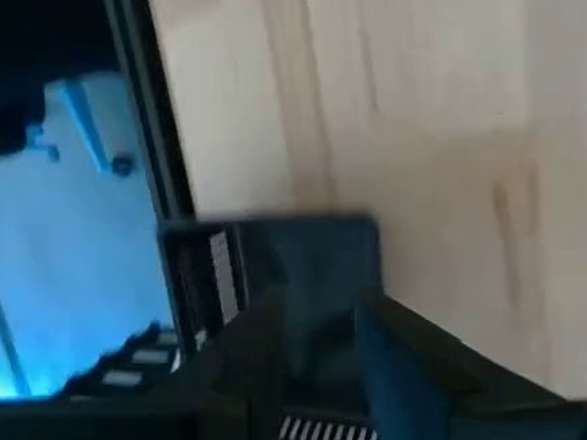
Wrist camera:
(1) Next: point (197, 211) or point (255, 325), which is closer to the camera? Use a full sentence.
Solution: Comparing point (197, 211) with point (255, 325), the nearer to the camera is point (255, 325).
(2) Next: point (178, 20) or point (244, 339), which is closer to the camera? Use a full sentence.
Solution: Comparing point (178, 20) with point (244, 339), the nearer to the camera is point (244, 339).
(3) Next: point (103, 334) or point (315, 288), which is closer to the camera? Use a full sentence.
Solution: Comparing point (103, 334) with point (315, 288), the nearer to the camera is point (315, 288).
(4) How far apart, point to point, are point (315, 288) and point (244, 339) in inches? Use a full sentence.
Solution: The real-world distance between point (315, 288) and point (244, 339) is approximately 7.2 inches.
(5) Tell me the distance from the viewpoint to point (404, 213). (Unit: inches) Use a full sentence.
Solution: Relative to the camera, point (404, 213) sits at a depth of 8.7 inches.
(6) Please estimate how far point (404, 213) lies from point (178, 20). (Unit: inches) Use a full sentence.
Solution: The 3D distance between point (404, 213) and point (178, 20) comes to 6.4 inches.
